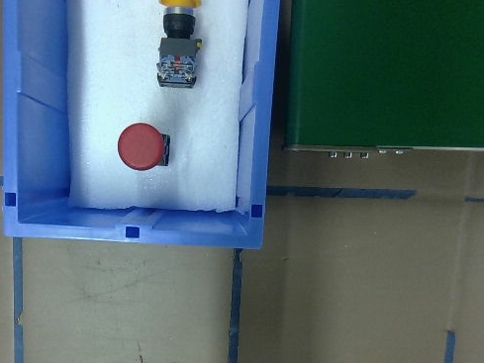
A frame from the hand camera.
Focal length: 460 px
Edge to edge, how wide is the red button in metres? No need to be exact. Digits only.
0.04
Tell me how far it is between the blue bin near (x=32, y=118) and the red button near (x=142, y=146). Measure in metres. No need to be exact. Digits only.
0.09
